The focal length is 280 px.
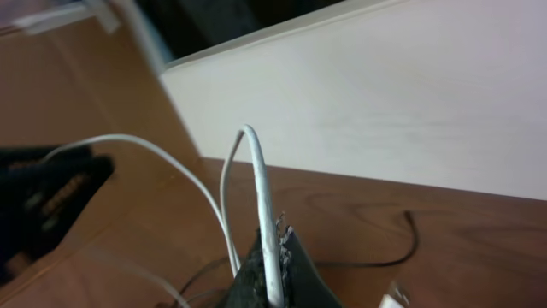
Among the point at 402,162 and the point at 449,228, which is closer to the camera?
the point at 449,228

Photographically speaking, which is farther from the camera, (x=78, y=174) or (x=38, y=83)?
(x=38, y=83)

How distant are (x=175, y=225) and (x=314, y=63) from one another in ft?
1.828

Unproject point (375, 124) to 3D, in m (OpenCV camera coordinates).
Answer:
(0.212, -0.057, 0.559)

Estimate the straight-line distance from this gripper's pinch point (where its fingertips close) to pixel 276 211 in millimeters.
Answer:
577

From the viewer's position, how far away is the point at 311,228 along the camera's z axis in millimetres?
575

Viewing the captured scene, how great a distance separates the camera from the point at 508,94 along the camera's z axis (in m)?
0.399

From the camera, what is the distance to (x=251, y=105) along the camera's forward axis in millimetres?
764

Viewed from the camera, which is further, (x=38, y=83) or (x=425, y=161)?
(x=38, y=83)

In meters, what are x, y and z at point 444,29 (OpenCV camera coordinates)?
(0.255, -0.181, 0.404)

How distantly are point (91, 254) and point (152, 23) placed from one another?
30.19 inches

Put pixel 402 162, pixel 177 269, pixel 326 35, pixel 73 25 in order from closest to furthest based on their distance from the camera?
pixel 326 35 < pixel 402 162 < pixel 177 269 < pixel 73 25

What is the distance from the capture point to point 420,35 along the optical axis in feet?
1.403

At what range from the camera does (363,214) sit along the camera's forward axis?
55.7cm

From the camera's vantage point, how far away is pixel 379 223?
1.719ft

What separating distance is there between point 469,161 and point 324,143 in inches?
11.55

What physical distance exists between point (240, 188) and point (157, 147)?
396 mm

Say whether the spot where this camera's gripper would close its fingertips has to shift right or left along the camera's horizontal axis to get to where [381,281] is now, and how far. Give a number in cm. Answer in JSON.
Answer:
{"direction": "right", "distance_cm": 17.1}

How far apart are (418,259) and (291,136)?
407 millimetres

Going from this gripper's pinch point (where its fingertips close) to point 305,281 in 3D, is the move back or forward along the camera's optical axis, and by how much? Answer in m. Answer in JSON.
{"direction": "back", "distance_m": 0.035}

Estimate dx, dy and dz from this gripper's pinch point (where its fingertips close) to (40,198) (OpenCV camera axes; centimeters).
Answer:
(-16.7, -0.1, 10.4)

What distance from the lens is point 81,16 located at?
81.9 centimetres

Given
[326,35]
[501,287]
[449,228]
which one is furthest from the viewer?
[326,35]

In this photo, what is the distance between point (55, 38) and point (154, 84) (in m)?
0.293

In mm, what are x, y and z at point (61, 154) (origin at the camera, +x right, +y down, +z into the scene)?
(-183, 2, 240)

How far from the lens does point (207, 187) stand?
0.888 meters

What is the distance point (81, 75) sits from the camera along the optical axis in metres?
0.824
